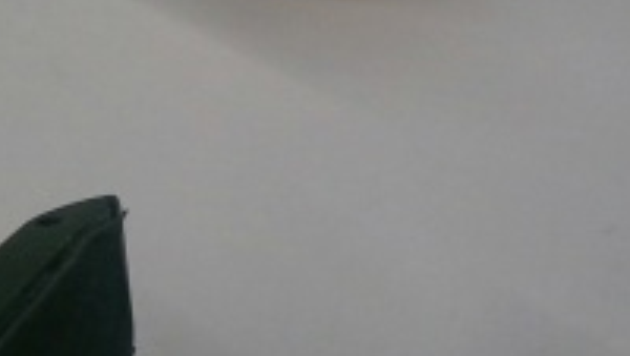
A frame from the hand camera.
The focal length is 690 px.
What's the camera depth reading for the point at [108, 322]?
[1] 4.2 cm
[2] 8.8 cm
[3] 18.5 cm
[2]
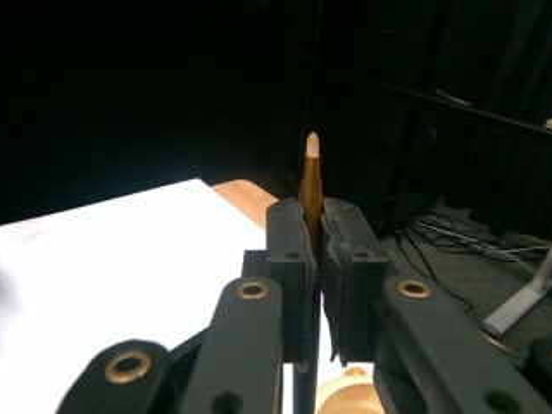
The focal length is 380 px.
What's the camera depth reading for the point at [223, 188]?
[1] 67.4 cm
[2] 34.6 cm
[1]
